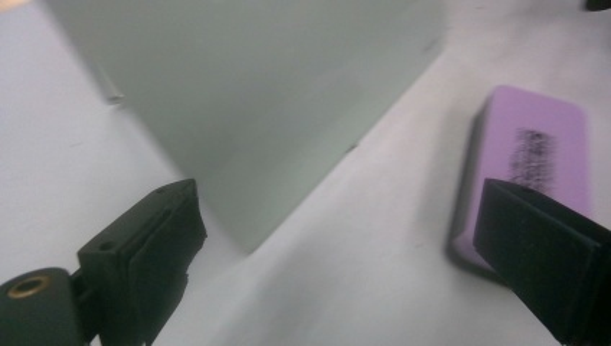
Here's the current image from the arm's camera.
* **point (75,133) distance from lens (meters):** 0.192
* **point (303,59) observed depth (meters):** 0.136
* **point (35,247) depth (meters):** 0.153
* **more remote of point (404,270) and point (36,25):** point (36,25)
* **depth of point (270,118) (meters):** 0.133
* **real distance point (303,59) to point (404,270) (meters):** 0.108
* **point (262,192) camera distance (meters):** 0.143
